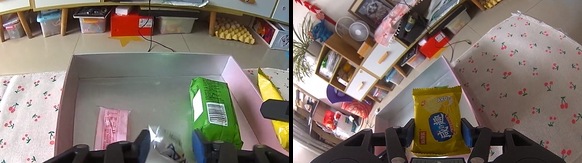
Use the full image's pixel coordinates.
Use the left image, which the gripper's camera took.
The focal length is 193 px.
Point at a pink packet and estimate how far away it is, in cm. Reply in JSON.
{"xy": [113, 122], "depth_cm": 19.0}
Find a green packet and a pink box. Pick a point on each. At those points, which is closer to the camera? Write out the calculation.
Green packet: at (212, 110), depth ≈ 20.6 cm
Pink box: at (243, 84), depth ≈ 27.7 cm
Comparison: 20.6 < 27.7
Answer: green packet
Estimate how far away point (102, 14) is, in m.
0.849
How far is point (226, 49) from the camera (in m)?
1.052
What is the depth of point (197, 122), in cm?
21.4
